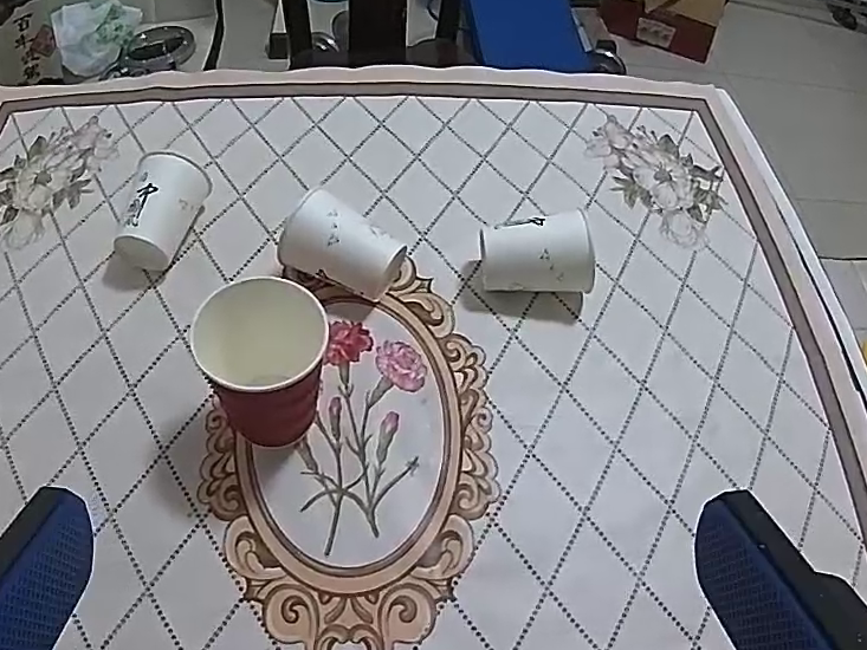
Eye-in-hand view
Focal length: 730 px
Q1. In standard image coordinates, where y grows downward, which of the smaller white cup at column 170, row 190 or the red paper cup at column 256, row 339 has the smaller y value?
A1. The smaller white cup.

Q2. Scanning the photo bottom row first and moving up, which gets encountered earlier, the red paper cup at column 256, row 339 or the smaller white cup at column 170, row 190?
A2. The red paper cup.

Q3. If air were blown at the smaller white cup at column 170, row 190 from the outside inward toward the photo's middle, which way would the smaller white cup at column 170, row 190 be pushed, left or right?
A3. Right.

